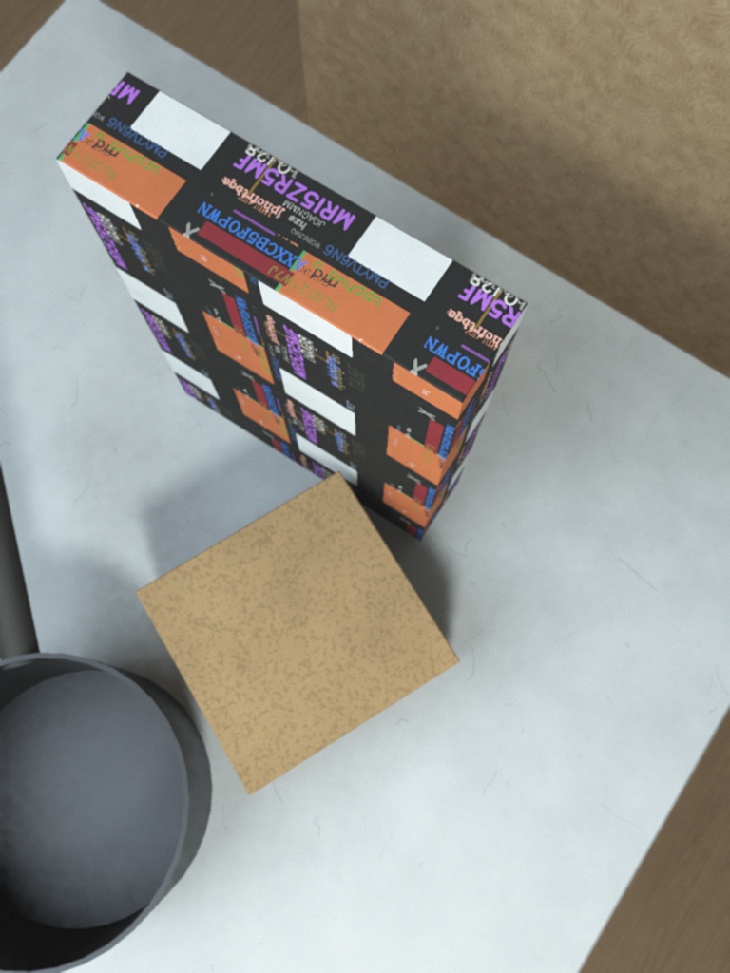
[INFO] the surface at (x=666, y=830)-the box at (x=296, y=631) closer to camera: the box at (x=296, y=631)
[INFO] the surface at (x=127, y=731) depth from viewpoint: 603 millimetres
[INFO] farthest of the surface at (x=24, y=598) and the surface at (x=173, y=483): the surface at (x=173, y=483)
